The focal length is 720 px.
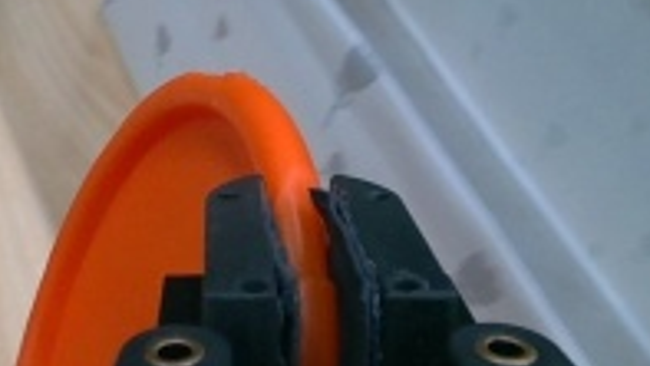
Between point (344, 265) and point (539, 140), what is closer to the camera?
point (344, 265)

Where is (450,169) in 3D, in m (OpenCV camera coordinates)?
(0.044, -0.005, 0.264)

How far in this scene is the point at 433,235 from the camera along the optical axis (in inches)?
10.51

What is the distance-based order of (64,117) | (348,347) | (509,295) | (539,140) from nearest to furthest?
(348,347), (509,295), (64,117), (539,140)

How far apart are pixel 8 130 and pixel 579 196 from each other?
401mm

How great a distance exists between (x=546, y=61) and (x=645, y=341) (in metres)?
0.21

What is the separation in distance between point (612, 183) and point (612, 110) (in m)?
0.05

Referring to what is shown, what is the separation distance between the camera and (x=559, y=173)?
0.56 meters

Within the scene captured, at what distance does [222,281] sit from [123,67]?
44.9 cm

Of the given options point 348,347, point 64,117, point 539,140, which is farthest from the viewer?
point 539,140

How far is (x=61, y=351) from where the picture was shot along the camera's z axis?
23.2cm

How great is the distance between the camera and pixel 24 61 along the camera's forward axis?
471mm

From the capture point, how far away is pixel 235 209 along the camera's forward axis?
0.330ft

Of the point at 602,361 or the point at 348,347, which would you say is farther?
the point at 602,361

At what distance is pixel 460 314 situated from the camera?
0.08 m

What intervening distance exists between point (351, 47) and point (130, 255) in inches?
4.99

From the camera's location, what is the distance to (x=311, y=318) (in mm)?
90

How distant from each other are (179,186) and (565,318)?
14.92 inches

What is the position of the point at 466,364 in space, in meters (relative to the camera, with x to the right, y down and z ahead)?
(0.013, 0.017, 0.071)

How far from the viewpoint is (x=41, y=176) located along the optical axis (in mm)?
423

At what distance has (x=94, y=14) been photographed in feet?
1.71

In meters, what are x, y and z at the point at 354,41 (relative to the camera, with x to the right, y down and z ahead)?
(0.011, -0.056, 0.288)

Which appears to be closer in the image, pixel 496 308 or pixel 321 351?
pixel 321 351
